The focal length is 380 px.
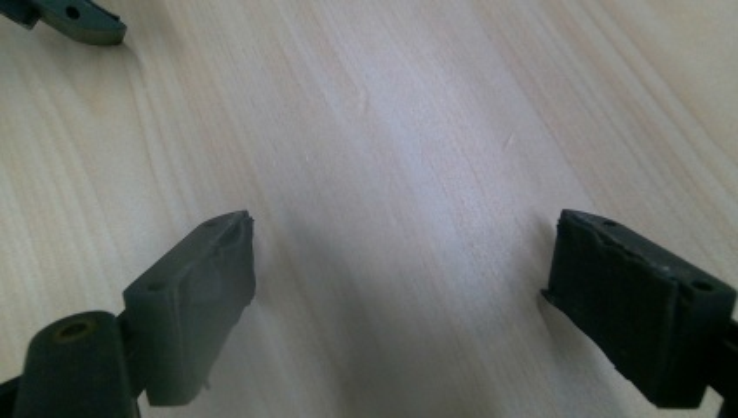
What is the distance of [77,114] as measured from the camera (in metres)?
0.121

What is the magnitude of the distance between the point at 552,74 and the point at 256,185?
9.5 cm

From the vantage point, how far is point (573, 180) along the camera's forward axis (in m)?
0.107

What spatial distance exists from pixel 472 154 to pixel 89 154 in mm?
118

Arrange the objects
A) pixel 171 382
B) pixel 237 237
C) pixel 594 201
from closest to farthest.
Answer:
pixel 171 382
pixel 237 237
pixel 594 201

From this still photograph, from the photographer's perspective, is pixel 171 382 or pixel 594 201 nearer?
pixel 171 382

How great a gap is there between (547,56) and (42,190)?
6.34 inches

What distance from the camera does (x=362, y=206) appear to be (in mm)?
110

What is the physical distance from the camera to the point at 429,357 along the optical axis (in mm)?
101

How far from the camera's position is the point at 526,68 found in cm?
11.5

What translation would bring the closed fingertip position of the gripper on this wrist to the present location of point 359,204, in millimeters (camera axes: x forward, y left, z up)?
(-2, 11, 8)

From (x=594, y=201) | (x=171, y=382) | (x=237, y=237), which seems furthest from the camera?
(x=594, y=201)

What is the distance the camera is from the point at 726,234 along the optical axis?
0.102 metres

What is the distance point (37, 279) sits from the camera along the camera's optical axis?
111 mm

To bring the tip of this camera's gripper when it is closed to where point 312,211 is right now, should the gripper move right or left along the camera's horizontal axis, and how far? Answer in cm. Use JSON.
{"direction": "left", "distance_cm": 2.5}

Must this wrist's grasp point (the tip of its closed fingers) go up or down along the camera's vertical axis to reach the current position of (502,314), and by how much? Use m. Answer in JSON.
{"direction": "down", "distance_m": 0.022}

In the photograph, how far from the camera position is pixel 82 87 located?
0.401 ft

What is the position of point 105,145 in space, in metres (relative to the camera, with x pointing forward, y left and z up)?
(0.118, 0.083, 0.020)

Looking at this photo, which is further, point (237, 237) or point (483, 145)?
point (483, 145)

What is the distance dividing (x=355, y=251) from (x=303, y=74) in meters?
0.059

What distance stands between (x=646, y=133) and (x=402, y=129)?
0.230ft

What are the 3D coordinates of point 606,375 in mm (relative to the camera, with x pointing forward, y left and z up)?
(97, -61, -43)

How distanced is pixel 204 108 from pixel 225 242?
61 mm

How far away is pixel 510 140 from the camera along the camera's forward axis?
11.0 centimetres

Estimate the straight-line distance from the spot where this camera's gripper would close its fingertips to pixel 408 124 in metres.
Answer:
0.032

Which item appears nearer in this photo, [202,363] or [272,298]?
[202,363]

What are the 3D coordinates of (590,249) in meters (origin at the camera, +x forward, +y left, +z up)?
(0.076, -0.045, -0.008)
